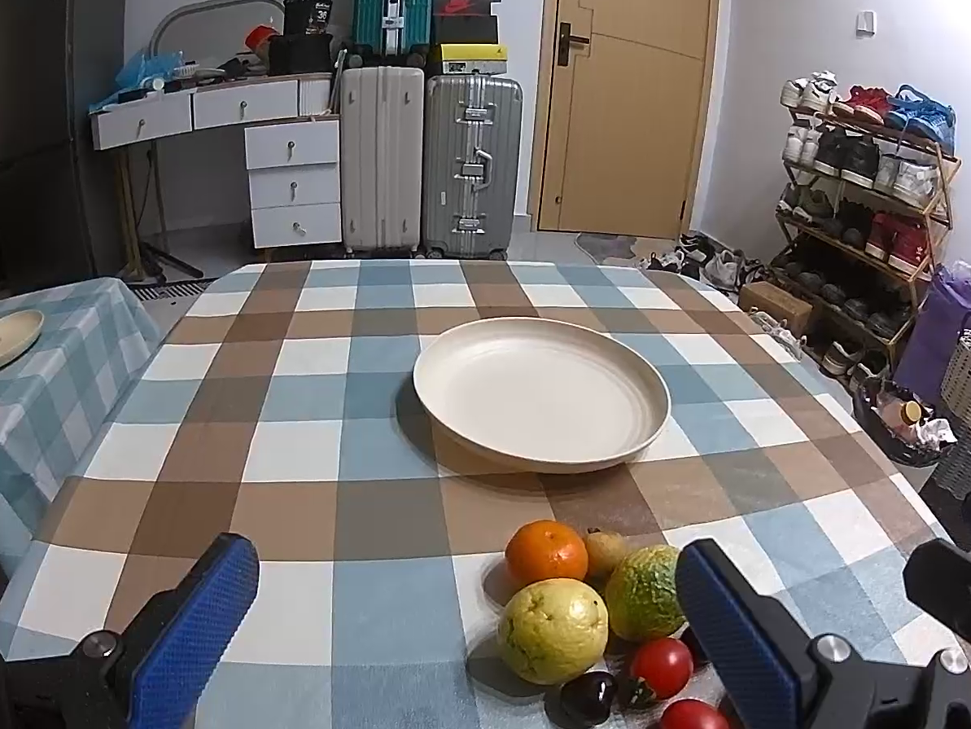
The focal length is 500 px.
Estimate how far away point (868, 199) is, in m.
1.28
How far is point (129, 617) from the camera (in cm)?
20.4
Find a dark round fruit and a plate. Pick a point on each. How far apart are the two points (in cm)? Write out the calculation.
Dark round fruit: at (584, 696), depth ≈ 18.3 cm
Plate: at (540, 395), depth ≈ 39.9 cm
Gap in the image plane ≈ 12.9 cm
Depth gap = 39.9 − 18.3 = 21.6 cm
Distance = √(gap in the image plane² + depth gap²) = √(12.9² + 21.6²) = 25.2 cm
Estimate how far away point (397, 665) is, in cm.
21.0
